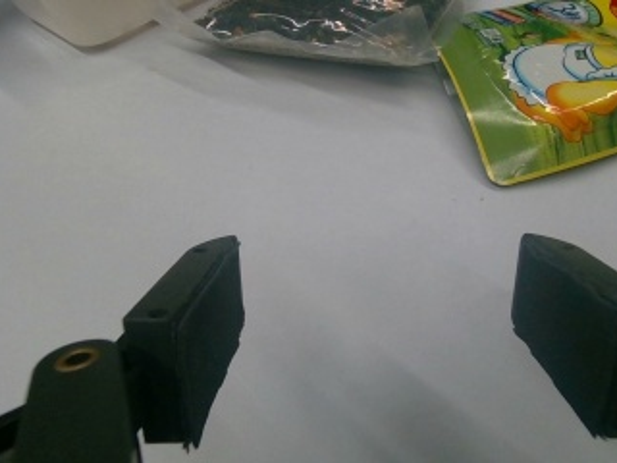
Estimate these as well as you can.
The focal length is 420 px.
<question>camera-to-surface at column 346, row 89 minus camera-to-surface at column 324, row 178? In millimeters, please. No need to be exact.</question>
<answer>43 mm more distance.</answer>
<question>how far away is the surface at column 346, row 89 from the yellow-green pouch at column 598, row 80
In millimeters, please. No need to be exact.</question>
<answer>The distance is about 125 mm.</answer>
<question>How much distance lies between the surface at column 413, row 137 and the surface at column 236, row 409, point to point? In millimeters, please. No need to be exact.</question>
<answer>Roughly 144 mm in a straight line.</answer>
